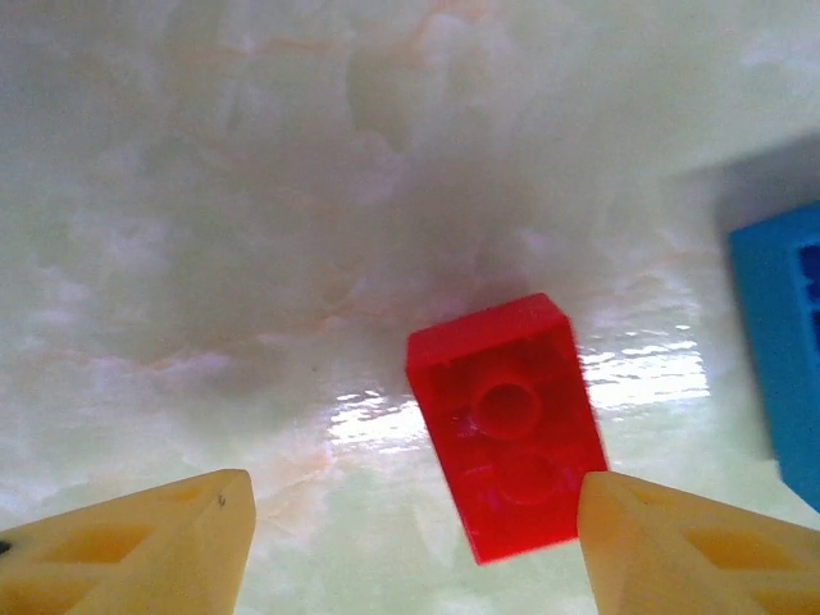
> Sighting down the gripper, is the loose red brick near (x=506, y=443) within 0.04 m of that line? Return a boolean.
True
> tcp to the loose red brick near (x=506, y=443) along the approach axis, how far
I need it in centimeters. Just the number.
0.6
